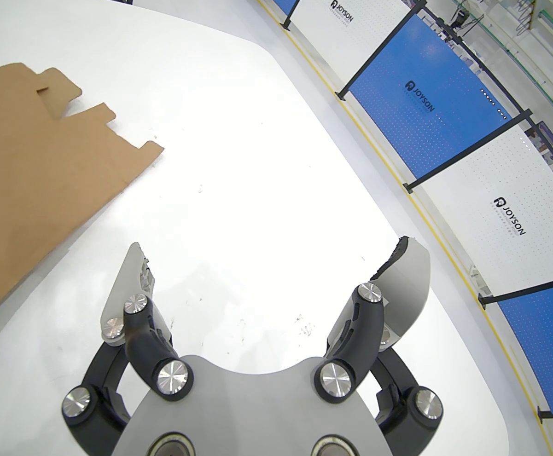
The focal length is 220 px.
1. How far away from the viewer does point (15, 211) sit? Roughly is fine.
14 cm
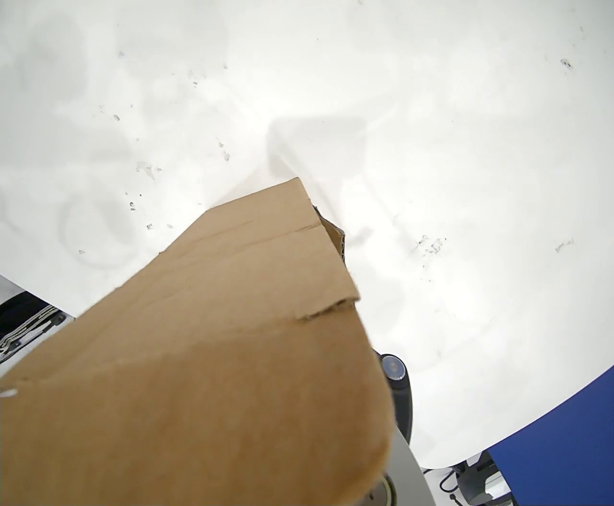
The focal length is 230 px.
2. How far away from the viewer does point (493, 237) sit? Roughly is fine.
20 cm
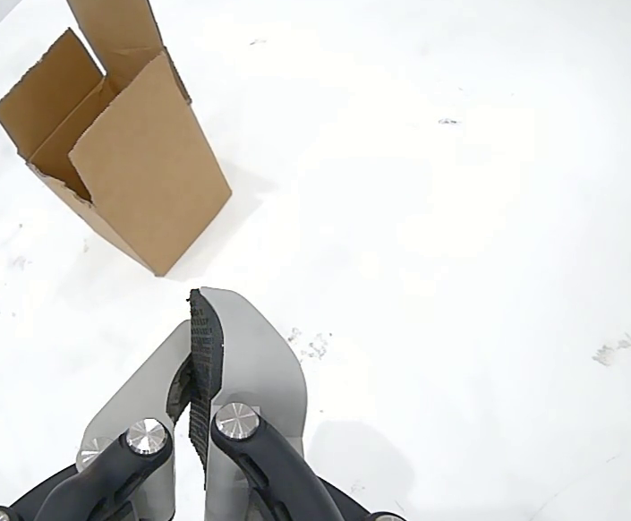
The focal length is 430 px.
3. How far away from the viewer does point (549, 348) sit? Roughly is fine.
24 cm
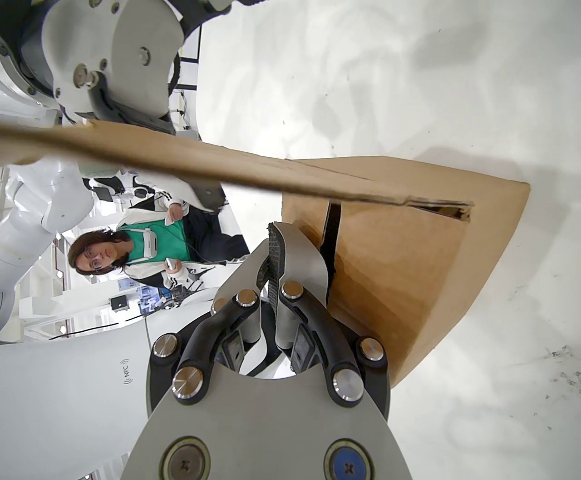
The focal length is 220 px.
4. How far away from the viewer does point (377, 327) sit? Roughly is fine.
9 cm
